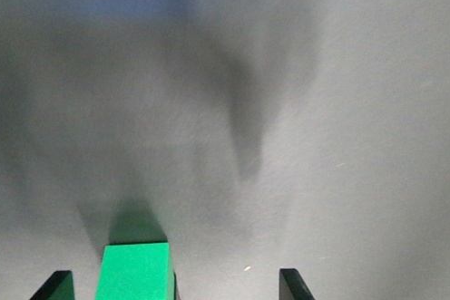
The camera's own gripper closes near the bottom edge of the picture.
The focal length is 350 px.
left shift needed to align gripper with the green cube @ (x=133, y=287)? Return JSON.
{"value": true}
